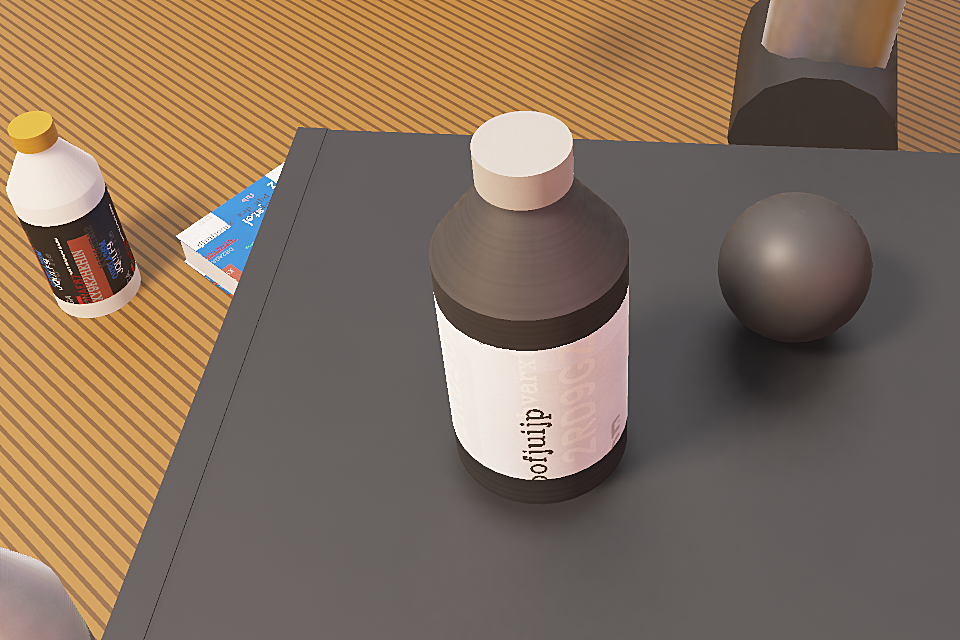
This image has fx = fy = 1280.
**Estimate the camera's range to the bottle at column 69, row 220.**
0.886 meters

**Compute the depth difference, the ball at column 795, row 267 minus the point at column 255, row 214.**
-0.519 meters

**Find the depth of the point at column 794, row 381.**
0.484 meters

